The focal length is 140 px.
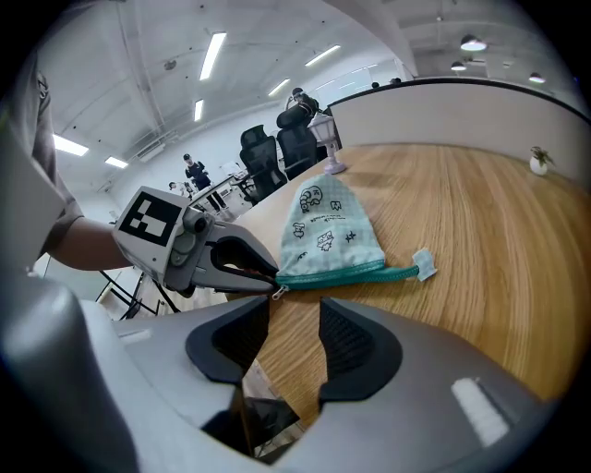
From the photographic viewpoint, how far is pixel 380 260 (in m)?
0.141

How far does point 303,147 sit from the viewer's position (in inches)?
45.30

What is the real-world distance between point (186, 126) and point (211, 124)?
0.891 metres

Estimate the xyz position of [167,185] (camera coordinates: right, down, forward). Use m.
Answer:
(-4.428, -1.591, 3.739)

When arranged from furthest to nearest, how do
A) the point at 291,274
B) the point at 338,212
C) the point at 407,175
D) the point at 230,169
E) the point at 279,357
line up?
the point at 230,169 → the point at 407,175 → the point at 338,212 → the point at 291,274 → the point at 279,357

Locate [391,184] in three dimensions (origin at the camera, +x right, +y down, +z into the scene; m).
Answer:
(0.219, -0.104, 0.266)

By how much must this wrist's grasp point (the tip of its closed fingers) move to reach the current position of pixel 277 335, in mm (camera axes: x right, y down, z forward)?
(-12, 67, 30)

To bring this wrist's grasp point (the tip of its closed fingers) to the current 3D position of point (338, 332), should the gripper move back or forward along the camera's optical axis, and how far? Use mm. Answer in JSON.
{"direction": "back", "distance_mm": 33}

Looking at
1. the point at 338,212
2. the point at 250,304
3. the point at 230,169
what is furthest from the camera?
the point at 230,169

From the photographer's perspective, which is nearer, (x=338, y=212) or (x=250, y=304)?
(x=250, y=304)

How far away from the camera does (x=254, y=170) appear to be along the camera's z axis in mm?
1434

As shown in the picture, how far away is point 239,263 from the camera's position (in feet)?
0.706

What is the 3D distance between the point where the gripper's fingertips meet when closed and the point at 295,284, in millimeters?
64

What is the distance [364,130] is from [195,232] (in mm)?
794

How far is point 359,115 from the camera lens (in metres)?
0.516

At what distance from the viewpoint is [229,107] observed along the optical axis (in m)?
3.954

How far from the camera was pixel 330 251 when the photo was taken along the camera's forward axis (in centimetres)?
16.6

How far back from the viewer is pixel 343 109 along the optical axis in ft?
1.786

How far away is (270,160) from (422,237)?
1688mm

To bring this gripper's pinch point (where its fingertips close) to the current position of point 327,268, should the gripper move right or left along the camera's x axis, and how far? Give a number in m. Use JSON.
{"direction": "right", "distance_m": 0.046}

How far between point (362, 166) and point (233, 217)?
118.28 inches

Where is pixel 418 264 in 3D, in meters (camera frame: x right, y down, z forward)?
(0.146, 0.040, 0.128)

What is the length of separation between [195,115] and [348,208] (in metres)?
5.338

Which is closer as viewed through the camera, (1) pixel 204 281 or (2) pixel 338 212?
(1) pixel 204 281

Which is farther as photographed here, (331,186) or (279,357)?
(331,186)

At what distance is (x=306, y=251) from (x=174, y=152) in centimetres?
606.9

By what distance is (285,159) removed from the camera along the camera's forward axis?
138.5 centimetres
